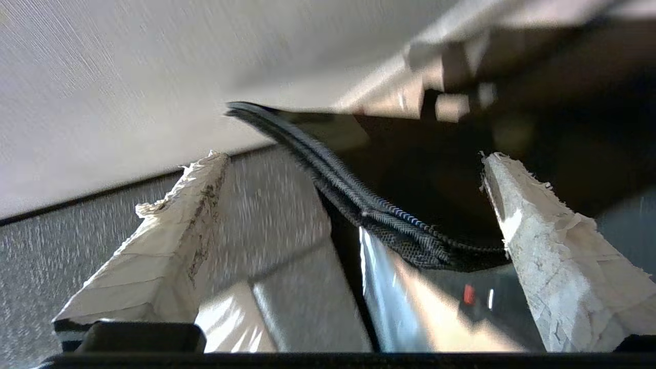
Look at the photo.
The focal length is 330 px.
The depth offset of point (70, 230) relative to point (248, 19) is 0.36 metres.
In this image, point (89, 199) is behind point (38, 82) by roughly 0.40 metres.
Point (176, 165) has a depth from the camera of 0.63 metres.
